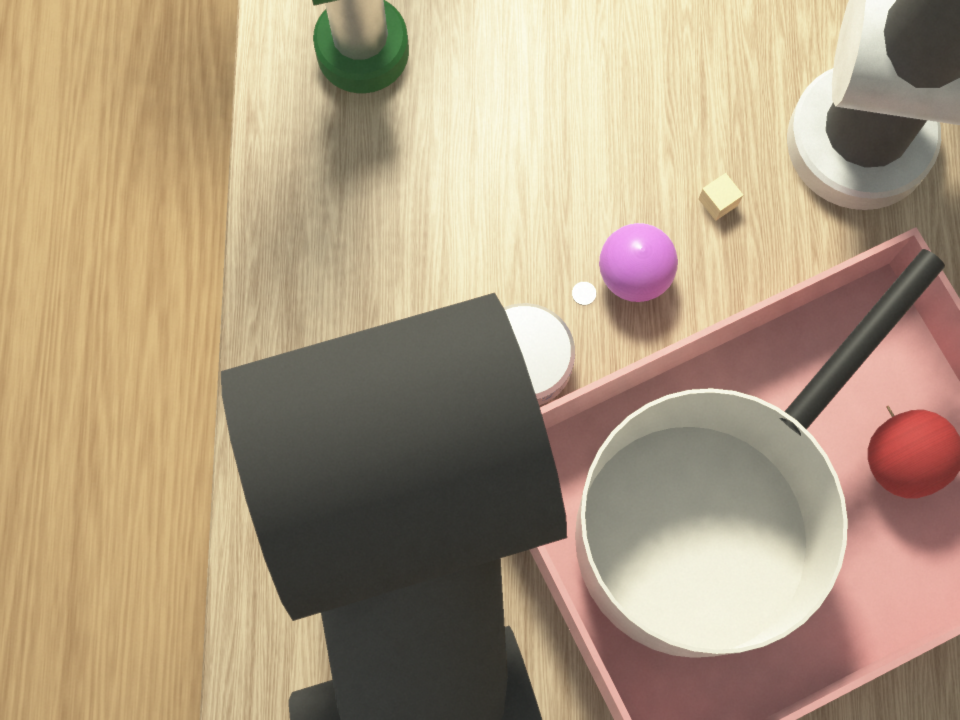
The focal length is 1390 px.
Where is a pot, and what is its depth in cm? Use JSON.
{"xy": [725, 506], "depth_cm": 115.7}
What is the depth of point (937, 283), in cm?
114.6
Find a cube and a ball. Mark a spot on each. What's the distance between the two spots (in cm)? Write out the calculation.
Cube: at (720, 196), depth ≈ 120.9 cm
Ball: at (638, 262), depth ≈ 115.2 cm
Offset across the image ≈ 9.9 cm
Depth offset = 120.9 − 115.2 = 5.7 cm
Straight-line distance = √(offset across the image² + depth offset²) = √(9.9² + 5.7²) = 11.4 cm
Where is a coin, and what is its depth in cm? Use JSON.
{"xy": [584, 293], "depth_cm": 121.1}
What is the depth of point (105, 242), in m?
2.015
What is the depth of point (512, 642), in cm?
65.6
